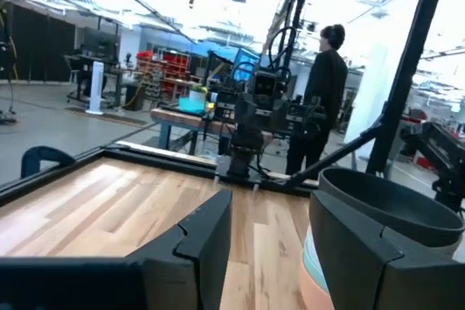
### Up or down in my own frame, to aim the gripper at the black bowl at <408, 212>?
Down.

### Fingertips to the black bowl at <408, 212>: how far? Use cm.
30.8 centimeters.

